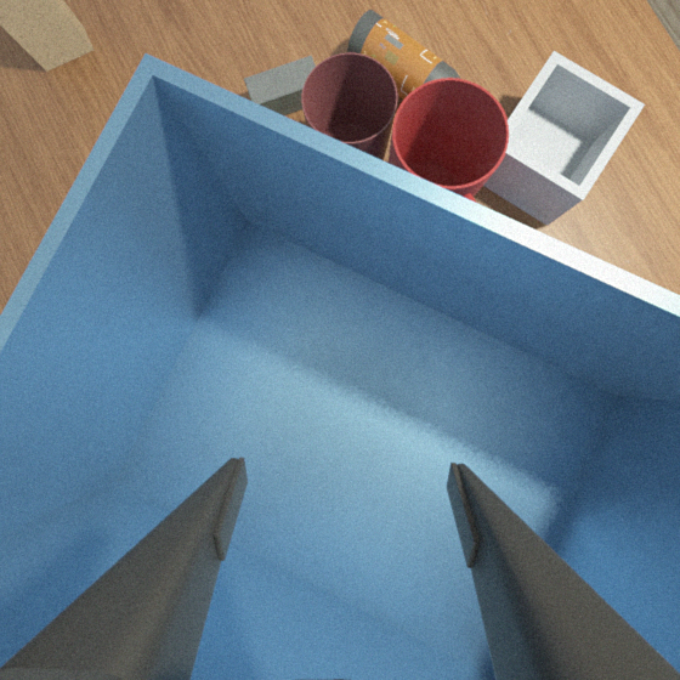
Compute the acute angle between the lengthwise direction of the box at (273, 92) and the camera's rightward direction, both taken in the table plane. 20 deg
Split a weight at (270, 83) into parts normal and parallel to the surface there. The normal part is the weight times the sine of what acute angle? 90 deg
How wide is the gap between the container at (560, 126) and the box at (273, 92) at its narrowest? 17 centimetres
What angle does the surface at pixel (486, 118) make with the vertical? 2 deg
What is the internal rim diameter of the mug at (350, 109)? 7 centimetres
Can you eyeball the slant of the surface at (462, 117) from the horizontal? 87 deg
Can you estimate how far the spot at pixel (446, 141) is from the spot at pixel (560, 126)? 13 centimetres
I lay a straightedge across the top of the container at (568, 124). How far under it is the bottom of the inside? 5 centimetres
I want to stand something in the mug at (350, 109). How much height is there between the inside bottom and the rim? 8 centimetres
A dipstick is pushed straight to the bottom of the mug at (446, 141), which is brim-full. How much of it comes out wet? 10 centimetres
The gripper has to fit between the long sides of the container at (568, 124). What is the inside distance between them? 7 centimetres
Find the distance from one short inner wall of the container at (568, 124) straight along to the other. 8 centimetres
